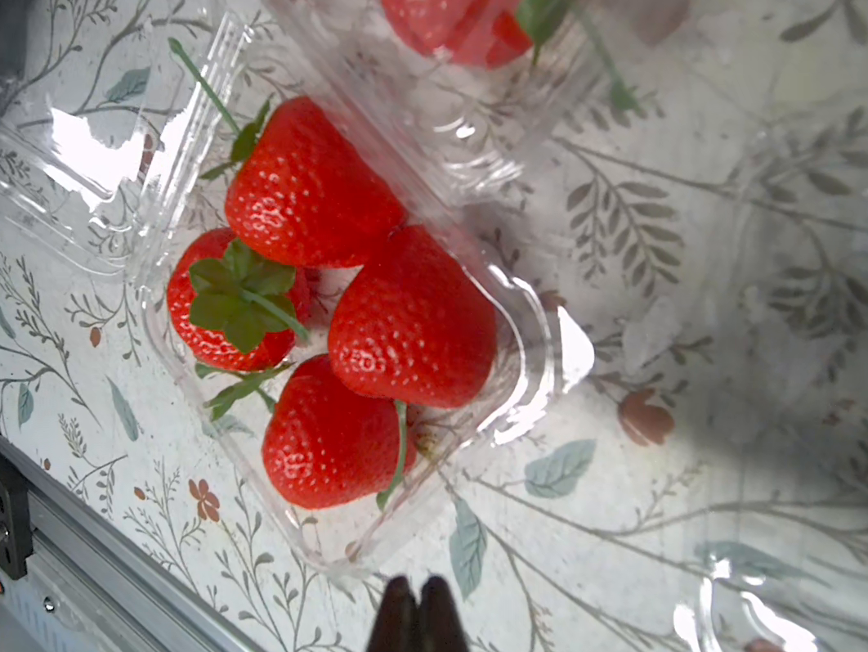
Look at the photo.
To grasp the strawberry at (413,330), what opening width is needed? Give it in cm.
Roughly 3.8 centimetres.
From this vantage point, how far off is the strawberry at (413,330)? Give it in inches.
Roughly 4.8 inches.
